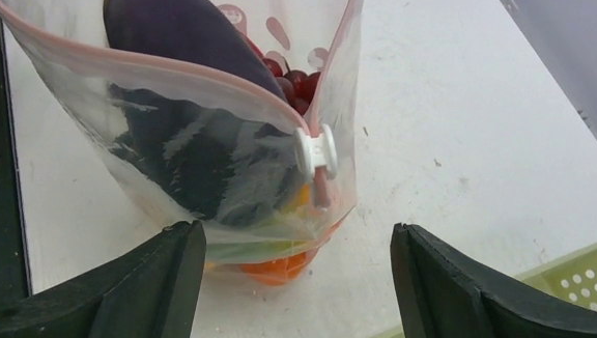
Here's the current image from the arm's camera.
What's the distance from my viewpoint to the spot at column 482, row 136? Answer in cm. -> Depth: 56.6 centimetres.
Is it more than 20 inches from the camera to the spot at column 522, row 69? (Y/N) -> Y
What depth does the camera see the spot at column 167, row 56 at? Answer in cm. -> The depth is 19.3 centimetres.
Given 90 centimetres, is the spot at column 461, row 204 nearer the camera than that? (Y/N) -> Y
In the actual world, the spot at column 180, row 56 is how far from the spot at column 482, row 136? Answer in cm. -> approx 46.8 centimetres
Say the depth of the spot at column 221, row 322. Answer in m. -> It's about 0.370 metres away.
